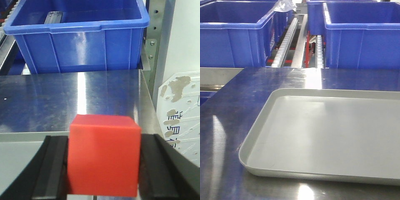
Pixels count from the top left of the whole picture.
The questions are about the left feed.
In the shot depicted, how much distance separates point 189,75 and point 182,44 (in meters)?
0.140

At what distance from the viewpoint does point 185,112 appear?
3.221ft

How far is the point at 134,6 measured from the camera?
59.5 cm

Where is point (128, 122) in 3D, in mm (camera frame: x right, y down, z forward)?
(15, 11, 104)

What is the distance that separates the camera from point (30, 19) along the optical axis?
635mm

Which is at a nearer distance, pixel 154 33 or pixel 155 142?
pixel 155 142

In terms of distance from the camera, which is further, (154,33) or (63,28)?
(154,33)

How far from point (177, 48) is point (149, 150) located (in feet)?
2.625

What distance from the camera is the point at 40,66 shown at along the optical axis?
1.869 feet

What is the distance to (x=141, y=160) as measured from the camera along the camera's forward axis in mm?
100

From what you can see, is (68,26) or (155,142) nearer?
(155,142)

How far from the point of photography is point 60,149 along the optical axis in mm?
102

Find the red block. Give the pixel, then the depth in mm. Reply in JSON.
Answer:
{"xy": [103, 154], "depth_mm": 97}

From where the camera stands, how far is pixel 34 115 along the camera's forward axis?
0.440 m

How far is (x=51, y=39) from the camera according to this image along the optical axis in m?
0.503

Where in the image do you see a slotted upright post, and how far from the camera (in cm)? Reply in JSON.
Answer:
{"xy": [155, 46], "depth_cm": 68.3}

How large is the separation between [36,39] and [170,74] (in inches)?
23.54

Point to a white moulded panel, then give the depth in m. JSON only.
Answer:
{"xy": [195, 112], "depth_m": 0.990}

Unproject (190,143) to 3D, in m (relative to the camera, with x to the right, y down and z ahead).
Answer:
(0.491, 0.234, 1.132)

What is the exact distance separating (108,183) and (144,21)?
1.457ft

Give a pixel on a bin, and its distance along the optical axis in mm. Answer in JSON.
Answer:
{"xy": [79, 37], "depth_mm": 502}
